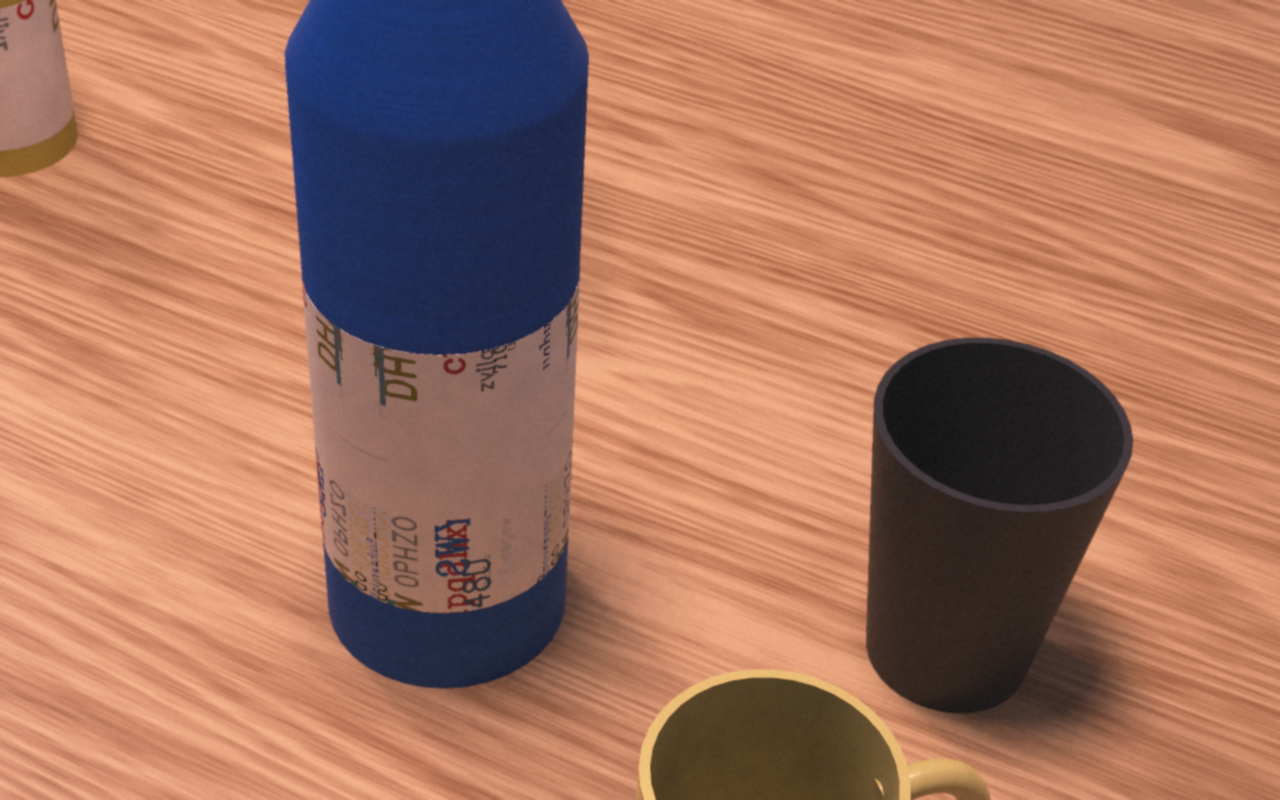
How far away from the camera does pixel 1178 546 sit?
0.747 meters

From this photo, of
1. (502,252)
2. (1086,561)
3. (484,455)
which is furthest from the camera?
(1086,561)

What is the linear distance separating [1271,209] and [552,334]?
1.571 ft

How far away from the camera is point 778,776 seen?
0.573 metres

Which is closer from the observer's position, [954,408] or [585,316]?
[954,408]

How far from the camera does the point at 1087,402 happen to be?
0.645m

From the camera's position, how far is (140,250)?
2.793 ft

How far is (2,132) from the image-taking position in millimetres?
871

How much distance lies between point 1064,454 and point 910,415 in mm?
55

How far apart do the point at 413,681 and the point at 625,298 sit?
0.237 meters

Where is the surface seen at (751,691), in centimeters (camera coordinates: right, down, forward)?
(3.2, 8.4, 54.8)

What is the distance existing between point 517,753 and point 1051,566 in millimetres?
192

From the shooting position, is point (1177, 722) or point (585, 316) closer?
point (1177, 722)

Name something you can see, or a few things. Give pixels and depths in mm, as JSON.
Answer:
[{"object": "cup", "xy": [965, 553], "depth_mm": 612}]

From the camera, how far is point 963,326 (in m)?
0.843

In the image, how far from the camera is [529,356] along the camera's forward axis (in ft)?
1.921

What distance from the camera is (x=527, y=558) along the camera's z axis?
2.119 ft

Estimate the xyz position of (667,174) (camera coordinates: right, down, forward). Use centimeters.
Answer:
(1.3, -10.9, 91.8)
